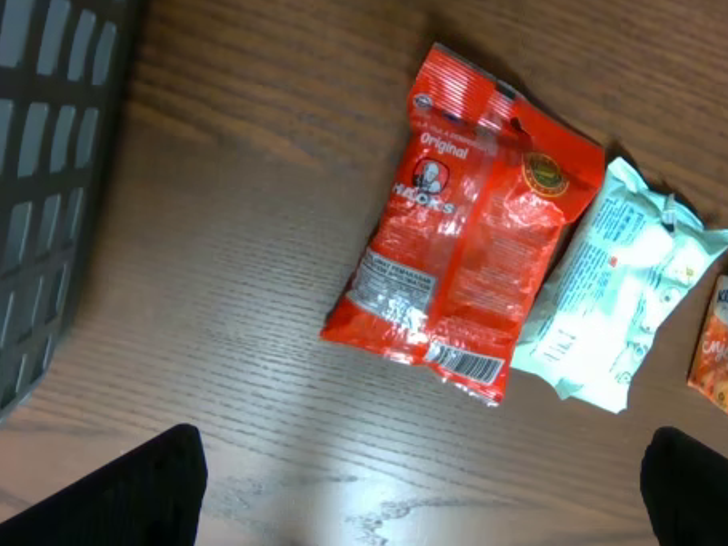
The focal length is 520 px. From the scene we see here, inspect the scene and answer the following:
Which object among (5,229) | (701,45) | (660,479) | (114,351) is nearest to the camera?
(660,479)

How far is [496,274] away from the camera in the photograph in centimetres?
26.7

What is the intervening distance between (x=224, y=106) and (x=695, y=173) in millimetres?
268

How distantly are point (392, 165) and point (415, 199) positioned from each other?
38 mm

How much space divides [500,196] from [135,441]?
0.856 feet

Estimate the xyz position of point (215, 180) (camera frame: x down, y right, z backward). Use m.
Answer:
(-0.051, -0.080, -0.293)

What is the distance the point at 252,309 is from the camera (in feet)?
1.016

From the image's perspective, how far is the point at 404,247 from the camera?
266 millimetres

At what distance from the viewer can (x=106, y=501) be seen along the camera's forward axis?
0.236 feet

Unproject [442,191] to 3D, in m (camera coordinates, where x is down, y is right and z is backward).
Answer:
(-0.041, 0.039, -0.256)

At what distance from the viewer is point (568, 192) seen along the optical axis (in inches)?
10.26

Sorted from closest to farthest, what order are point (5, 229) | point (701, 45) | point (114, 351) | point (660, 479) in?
1. point (660, 479)
2. point (5, 229)
3. point (701, 45)
4. point (114, 351)

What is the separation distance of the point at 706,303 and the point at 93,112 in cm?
34.7

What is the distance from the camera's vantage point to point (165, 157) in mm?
291

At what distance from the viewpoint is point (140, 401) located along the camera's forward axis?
0.325 metres

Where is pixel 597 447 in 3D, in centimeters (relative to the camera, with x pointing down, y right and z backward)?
(11.4, 15.3, -32.5)

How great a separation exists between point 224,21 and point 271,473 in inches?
10.32

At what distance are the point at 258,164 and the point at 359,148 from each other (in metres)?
0.056

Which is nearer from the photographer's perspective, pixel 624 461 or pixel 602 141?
pixel 602 141

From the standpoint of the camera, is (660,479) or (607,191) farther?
(607,191)

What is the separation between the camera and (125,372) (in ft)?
1.052

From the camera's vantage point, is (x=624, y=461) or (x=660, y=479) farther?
(x=624, y=461)

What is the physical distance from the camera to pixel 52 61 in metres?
0.190
